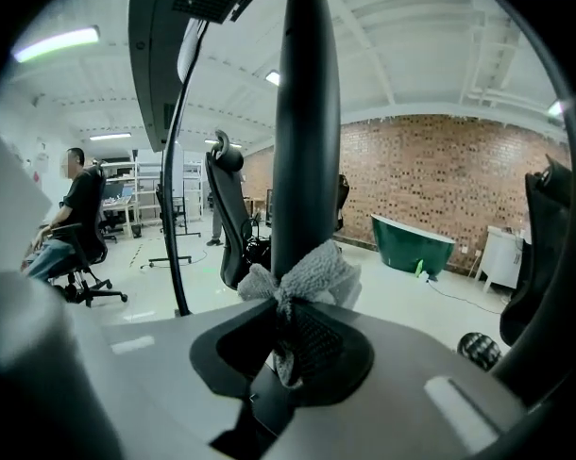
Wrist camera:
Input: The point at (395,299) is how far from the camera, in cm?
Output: About 113 centimetres
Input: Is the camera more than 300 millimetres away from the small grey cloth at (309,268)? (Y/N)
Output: N
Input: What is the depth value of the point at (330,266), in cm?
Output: About 10 centimetres
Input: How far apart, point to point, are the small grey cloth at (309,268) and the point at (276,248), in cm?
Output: About 3 centimetres
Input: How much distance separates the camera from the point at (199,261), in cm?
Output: About 171 centimetres
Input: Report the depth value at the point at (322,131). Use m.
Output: About 0.08 metres
